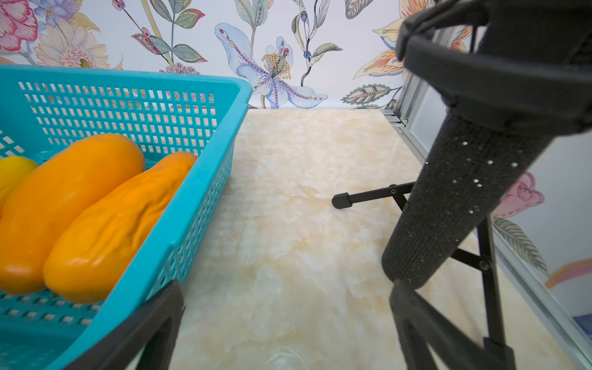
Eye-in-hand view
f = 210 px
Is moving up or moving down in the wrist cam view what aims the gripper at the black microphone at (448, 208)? up
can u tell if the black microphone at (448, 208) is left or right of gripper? right
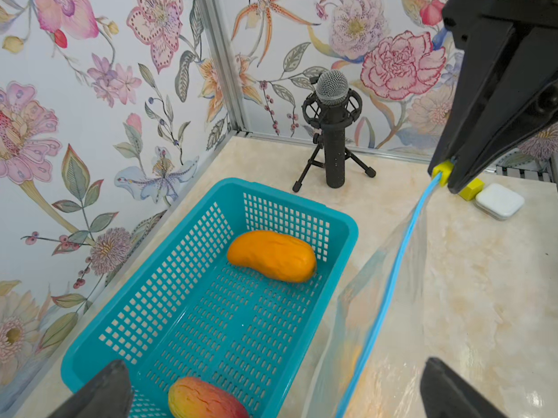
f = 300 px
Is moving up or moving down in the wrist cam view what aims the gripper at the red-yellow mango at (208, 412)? down
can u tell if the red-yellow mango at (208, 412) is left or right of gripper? left
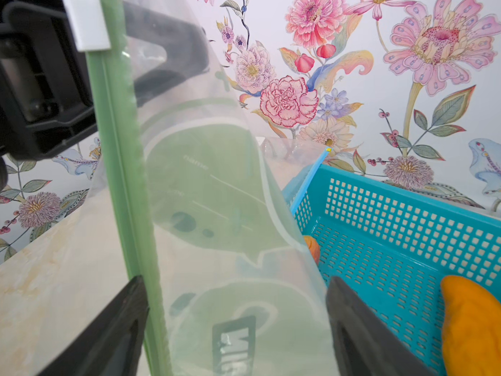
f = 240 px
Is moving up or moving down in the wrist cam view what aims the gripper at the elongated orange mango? down
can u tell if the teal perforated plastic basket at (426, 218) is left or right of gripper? right
